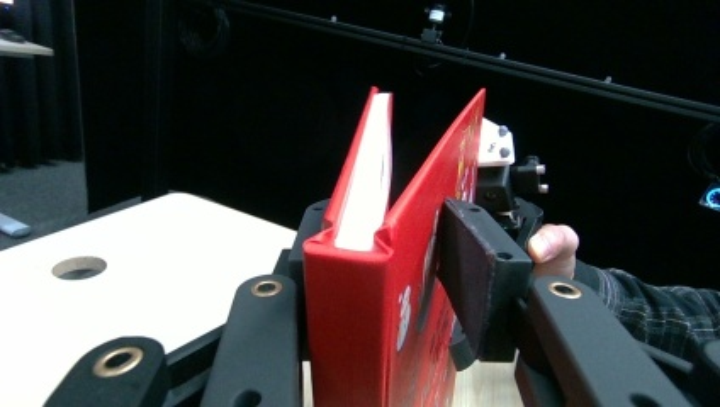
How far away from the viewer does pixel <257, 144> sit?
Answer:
Depth: 1521 millimetres.
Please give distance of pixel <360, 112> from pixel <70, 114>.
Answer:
Estimated: 1868 millimetres.
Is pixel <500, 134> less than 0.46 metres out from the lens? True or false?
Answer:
True.
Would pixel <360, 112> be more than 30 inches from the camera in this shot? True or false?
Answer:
True.
